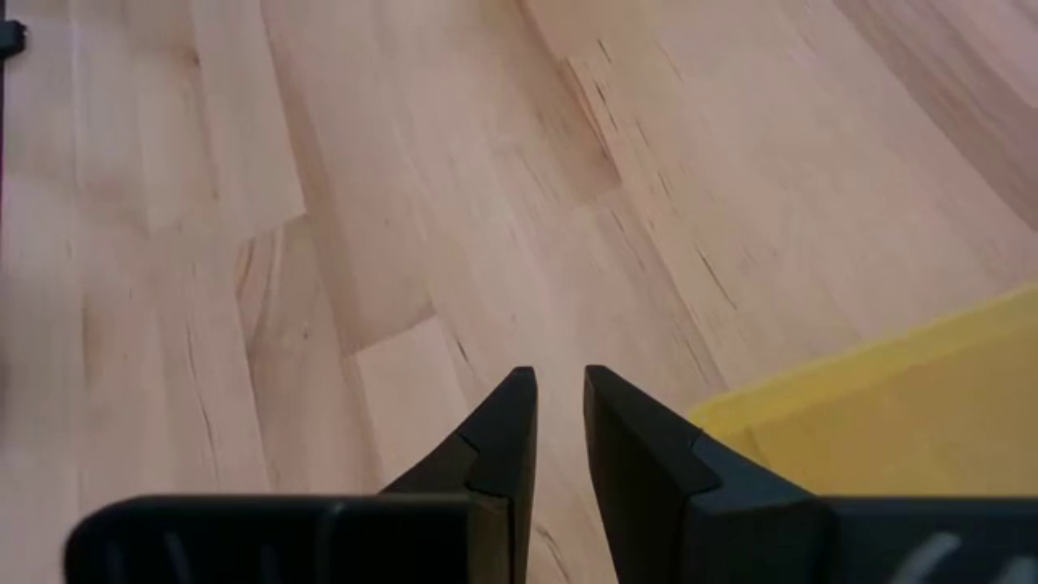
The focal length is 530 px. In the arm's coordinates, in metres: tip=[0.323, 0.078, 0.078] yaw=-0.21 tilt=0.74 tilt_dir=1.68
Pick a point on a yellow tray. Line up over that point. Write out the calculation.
Yellow tray: at (902, 419)
Spot straight below the gripper: (611, 424)
Gap right in the picture ≈ 0.092 m
Gap up in the picture ≈ -0.001 m
Picture right, in the arm's axes = (cos(yaw), sin(yaw)) = (cos(-0.21), sin(-0.21)) = (0.978, -0.208)
Picture up, in the arm's axes = (-sin(yaw), cos(yaw)) = (0.208, 0.978)
Move = gap right * picture right + gap up * picture up = 0.092 * (0.978, -0.208) + (-0.001) * (0.208, 0.978) = (0.090, -0.020) m
Target = tip + move = (0.323, 0.078) + (0.090, -0.020) = (0.413, 0.058) m
Length of the move = sqrt(0.090^2 + (-0.020)^2) = 0.092 m
Lined up before moving (within 0.02 m)? 0.092 >= 0.02, so no
